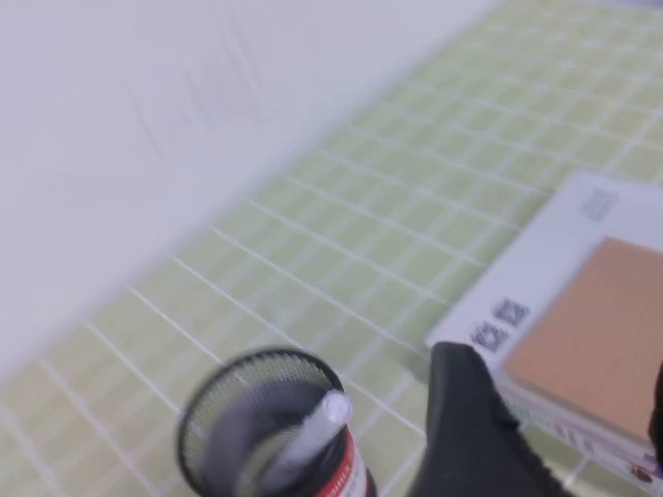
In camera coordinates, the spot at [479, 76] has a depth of 70.5 cm.
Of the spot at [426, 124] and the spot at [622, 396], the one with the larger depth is the spot at [426, 124].
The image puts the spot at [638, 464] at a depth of 33.6 cm.
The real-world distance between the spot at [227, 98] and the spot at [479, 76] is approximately 29.1 cm.
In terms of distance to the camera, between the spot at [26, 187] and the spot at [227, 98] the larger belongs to the spot at [227, 98].
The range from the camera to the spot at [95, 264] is 57.2 cm.
